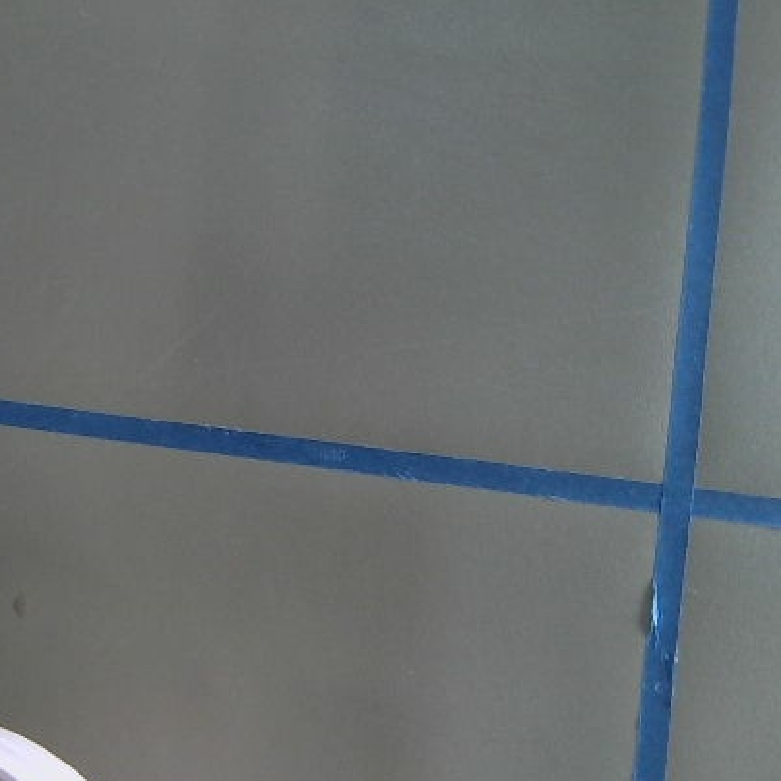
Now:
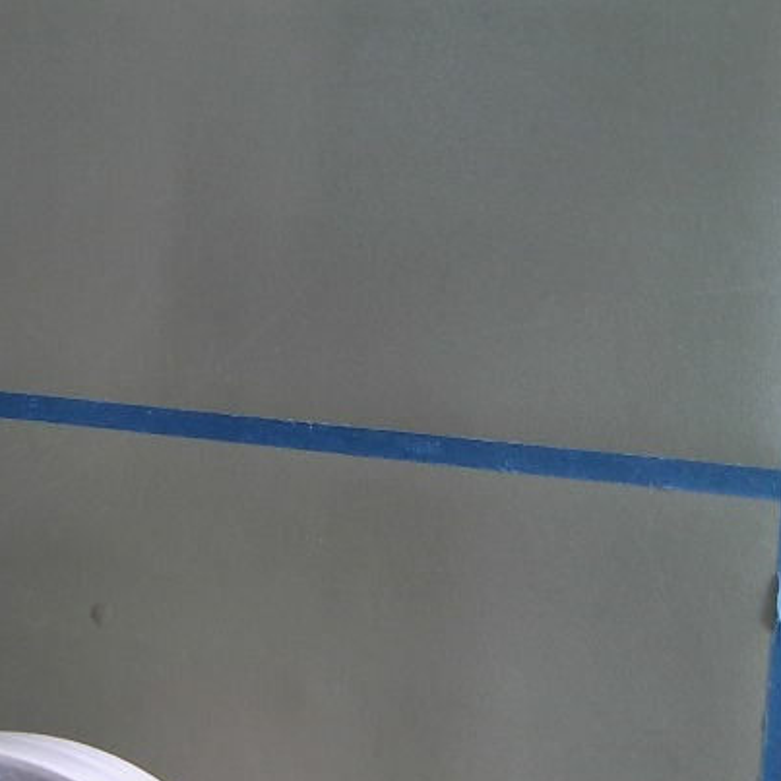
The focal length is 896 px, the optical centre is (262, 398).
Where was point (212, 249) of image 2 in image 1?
[140, 263]
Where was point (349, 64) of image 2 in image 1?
[273, 95]
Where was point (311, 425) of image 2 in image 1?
[226, 431]
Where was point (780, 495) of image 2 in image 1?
[657, 507]
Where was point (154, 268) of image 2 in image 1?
[85, 279]
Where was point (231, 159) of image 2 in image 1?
[161, 180]
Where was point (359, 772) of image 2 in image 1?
[260, 761]
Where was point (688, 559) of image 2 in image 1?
[571, 565]
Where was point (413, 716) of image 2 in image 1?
[312, 708]
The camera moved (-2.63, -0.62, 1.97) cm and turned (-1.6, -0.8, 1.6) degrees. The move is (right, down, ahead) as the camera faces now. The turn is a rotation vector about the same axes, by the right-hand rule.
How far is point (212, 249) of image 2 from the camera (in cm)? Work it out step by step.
Same point in image 1: (140, 263)
Lens distortion: small
With the camera's turn undone = (140, 263) rotated by (1.6, 0.8, -1.6) degrees = (148, 241)
Parallax in x = 148 − 212 = -64 px
Pixels from centre = 148 − 262 = -114 px
Depth = (focal length × move right − pixels from centre × move ahead) / parallax = (896 × (-2.63) − (-114) × 1.97) / (-64) = (-2356.48 − (-224.58)) / (-64) = -2131.9 / (-64) = 33.3 cm
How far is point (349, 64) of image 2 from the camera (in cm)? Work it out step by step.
Same point in image 1: (273, 95)
Lens distortion: small
With the camera's turn undone = (273, 95) rotated by (1.6, 0.8, -1.6) degrees = (277, 66)
Parallax in x = 277 − 349 = -72 px
Pixels from centre = 277 − 262 = 15 px
Depth = (focal length × move right − pixels from centre × move ahead) / parallax = (896 × (-2.63) − 15 × 1.97) / (-72) = (-2356.48 − 29.55) / (-72) = -2386.03 / (-72) = 33.1 cm
